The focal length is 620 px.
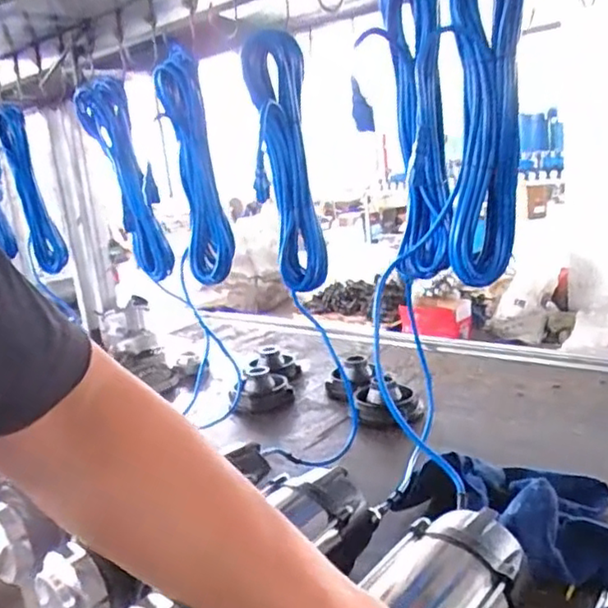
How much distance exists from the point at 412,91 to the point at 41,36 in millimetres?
951

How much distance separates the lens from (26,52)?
1361mm

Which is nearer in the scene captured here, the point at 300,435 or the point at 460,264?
the point at 460,264

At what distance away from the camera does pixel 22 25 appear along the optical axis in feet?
4.315

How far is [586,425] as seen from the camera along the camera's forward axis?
1085mm

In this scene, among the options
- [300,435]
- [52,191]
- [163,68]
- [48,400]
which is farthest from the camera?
[52,191]

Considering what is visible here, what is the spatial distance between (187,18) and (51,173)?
102.1 cm

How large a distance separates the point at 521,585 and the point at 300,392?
0.823 m

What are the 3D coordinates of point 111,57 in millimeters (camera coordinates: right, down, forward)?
(-359, -460, 1155)

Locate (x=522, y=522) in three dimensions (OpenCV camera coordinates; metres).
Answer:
(0.255, 0.256, 0.724)

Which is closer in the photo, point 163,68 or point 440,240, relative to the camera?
point 440,240

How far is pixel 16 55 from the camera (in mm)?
1387

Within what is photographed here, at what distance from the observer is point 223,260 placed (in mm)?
1091

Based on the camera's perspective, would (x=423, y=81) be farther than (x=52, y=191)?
No

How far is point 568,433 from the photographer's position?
106.5cm

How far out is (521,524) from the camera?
72.1cm

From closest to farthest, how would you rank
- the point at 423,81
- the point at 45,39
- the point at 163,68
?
the point at 423,81 < the point at 163,68 < the point at 45,39

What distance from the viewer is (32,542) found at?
0.772 meters

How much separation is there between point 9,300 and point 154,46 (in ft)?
2.814

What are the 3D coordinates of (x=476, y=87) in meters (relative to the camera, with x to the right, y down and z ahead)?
(0.201, -0.252, 0.720)

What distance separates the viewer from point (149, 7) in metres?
1.062

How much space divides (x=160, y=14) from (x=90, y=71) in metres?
0.265

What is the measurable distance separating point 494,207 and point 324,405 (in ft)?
2.160
